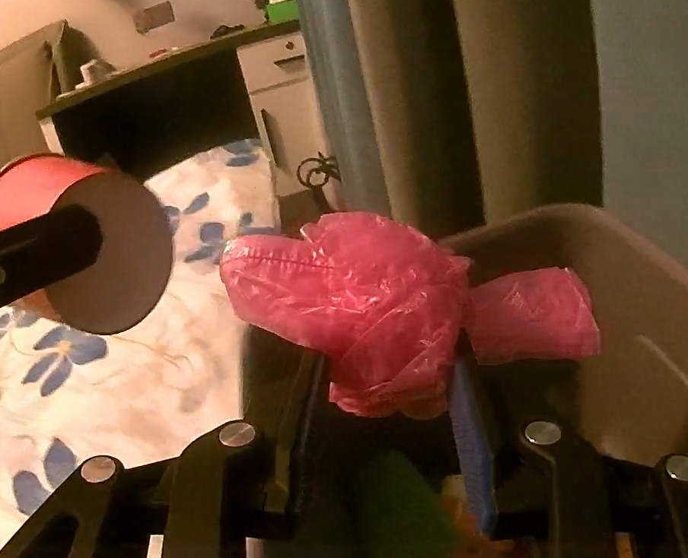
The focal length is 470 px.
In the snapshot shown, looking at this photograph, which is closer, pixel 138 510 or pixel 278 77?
pixel 138 510

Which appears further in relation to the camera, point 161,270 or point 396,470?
point 396,470

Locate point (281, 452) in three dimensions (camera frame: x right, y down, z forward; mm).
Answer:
(-11, 31, 79)

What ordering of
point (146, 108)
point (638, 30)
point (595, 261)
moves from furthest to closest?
point (146, 108)
point (595, 261)
point (638, 30)

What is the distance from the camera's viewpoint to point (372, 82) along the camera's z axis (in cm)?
31.5

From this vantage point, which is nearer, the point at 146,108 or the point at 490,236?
the point at 490,236

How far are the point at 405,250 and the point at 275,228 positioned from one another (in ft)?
1.14

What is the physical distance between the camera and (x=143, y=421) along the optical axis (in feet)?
0.88

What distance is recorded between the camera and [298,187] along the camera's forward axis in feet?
4.83

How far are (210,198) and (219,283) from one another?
20.3cm

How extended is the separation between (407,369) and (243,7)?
2.00 meters

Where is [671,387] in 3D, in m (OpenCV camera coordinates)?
(0.186, 0.068, 0.220)

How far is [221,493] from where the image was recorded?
2.63 inches

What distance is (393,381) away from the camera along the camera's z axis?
107 millimetres

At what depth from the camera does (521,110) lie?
271 mm

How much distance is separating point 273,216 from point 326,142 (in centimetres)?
102.5

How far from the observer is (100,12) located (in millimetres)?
1567

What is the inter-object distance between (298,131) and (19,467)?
1.33m

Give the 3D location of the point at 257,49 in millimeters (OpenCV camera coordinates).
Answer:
(-274, -686, 1288)

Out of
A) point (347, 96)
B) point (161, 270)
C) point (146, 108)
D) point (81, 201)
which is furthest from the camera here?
point (146, 108)

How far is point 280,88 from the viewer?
135.5cm

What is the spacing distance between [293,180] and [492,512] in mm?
1457

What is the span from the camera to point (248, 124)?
1.49 meters
